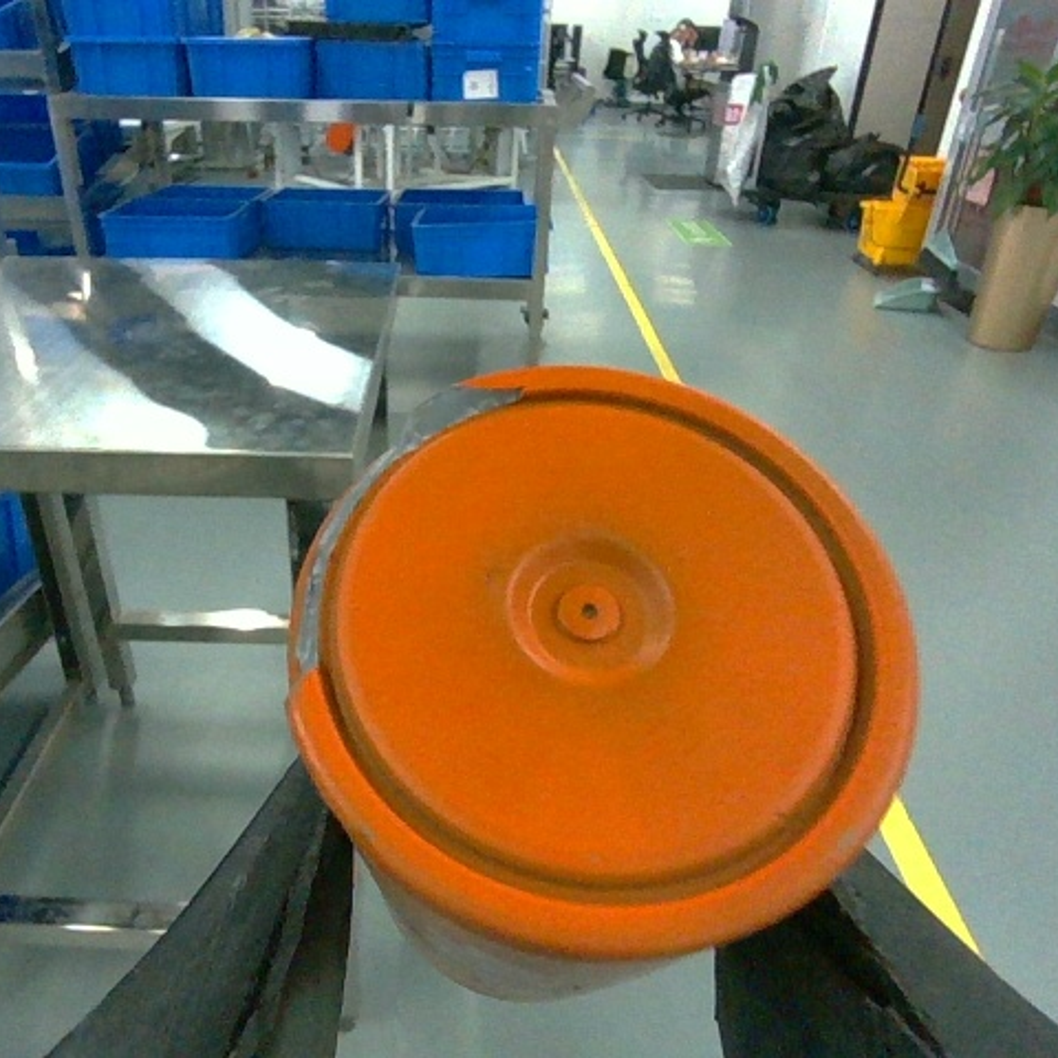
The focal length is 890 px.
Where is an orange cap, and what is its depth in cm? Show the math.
Pixel: (602, 710)
Opposite edges: (359, 501), (861, 848)
Apparent span = √((861 − 359)² + (848 − 501)²) = 610 px
Real span ≈ 4.4 cm
Depth = focal length × real span ÷ apparent span = 890 × 4.4 ÷ 610 = 6.4 cm
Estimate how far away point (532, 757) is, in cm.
6.4
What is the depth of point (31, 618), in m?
1.42
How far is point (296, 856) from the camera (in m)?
0.07
